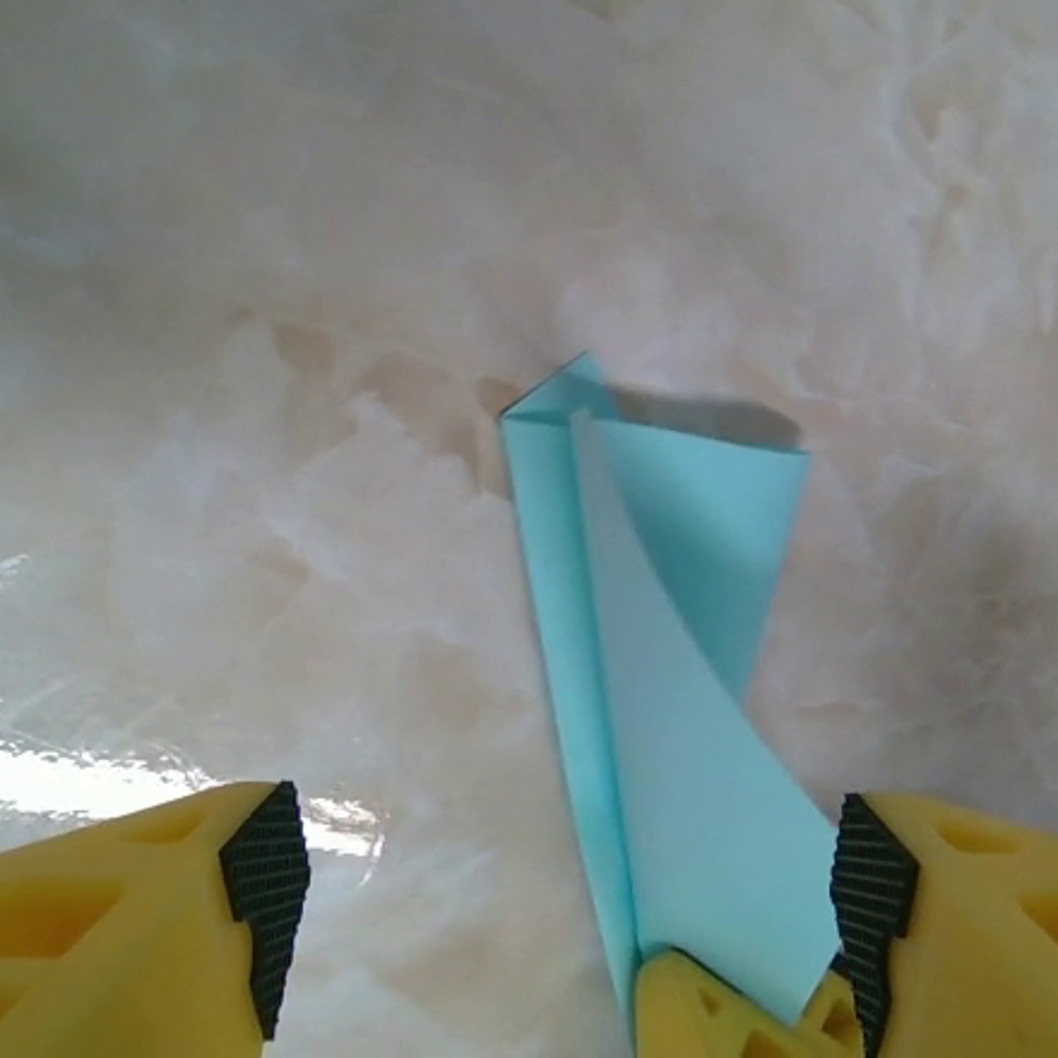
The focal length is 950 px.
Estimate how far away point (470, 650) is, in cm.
18.2
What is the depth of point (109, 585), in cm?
14.6
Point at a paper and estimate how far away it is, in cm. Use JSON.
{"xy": [657, 530], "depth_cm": 19.7}
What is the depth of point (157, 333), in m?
0.14
